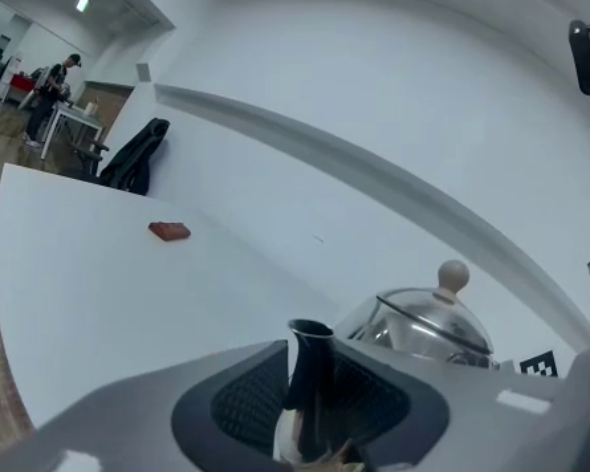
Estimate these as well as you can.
I'd like the distance from the camera to the spot at (x=244, y=112). Measure in metres. Answer: Around 1.317 m.
What's the distance to the spot at (x=350, y=234) from the camera position (metres)? Answer: Around 1.043 m.
What is the depth value of the spot at (x=355, y=130) (metres)? Answer: Around 0.930 m.
Would you say the spot at (x=301, y=261) sits under 0.7 m away from the camera? True or false? Answer: False.
